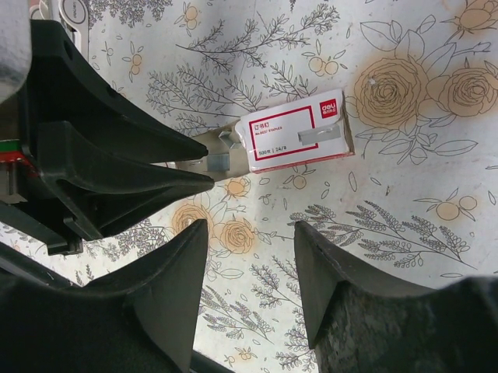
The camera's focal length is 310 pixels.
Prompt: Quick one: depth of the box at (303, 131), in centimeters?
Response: 18.9 cm.

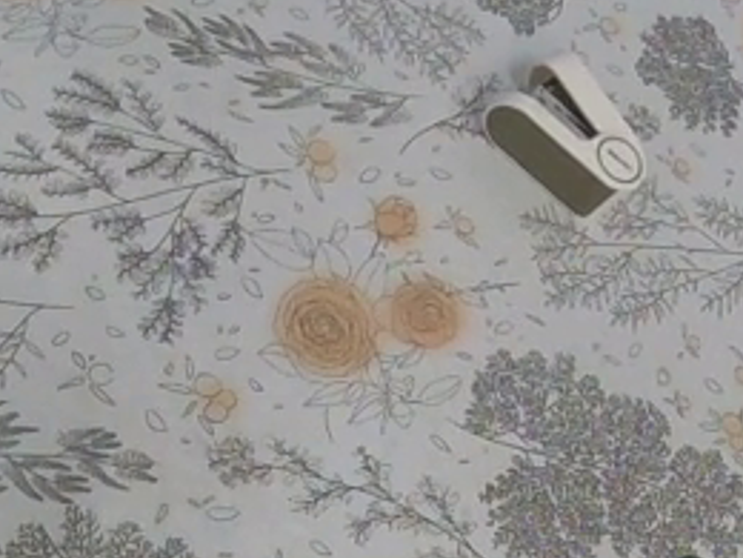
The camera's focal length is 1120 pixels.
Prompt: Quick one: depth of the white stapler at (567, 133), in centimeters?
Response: 43.6 cm.

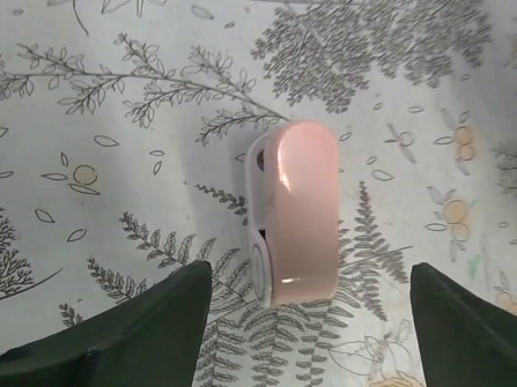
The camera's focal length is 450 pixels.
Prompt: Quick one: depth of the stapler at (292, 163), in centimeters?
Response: 14.3 cm.

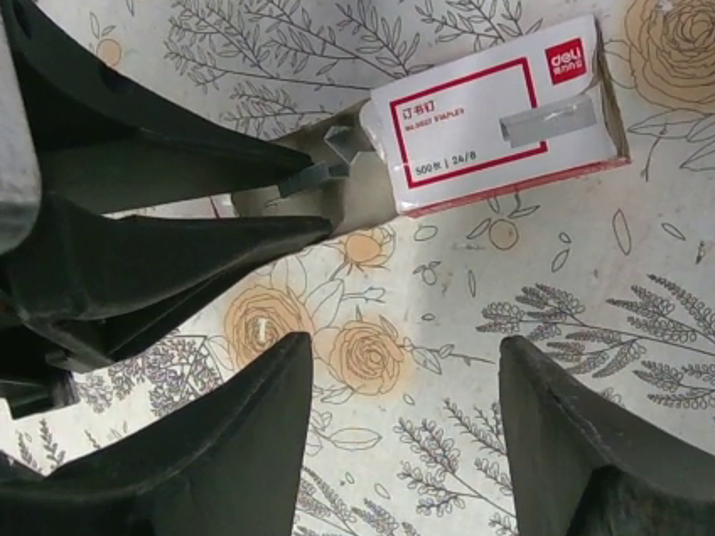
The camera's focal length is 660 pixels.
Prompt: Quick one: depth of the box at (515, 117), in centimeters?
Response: 18.2 cm.

